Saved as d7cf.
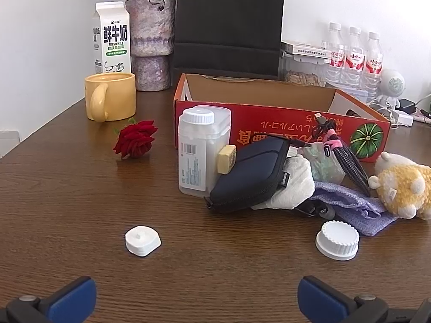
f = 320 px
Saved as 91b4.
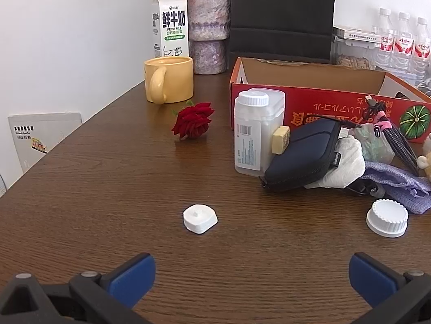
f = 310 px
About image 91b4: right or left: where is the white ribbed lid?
right
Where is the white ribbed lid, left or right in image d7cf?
right
